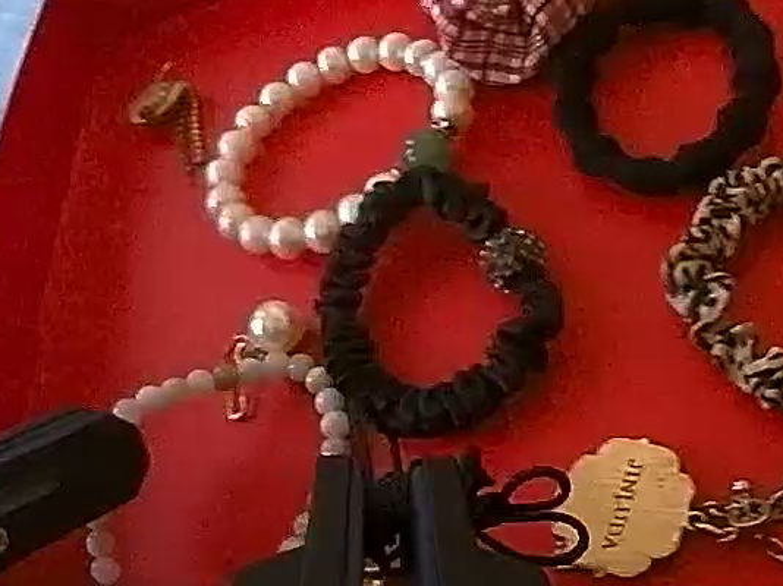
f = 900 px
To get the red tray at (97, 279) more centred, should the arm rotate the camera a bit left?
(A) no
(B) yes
(B) yes
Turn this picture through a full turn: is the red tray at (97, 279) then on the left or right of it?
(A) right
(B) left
(B) left
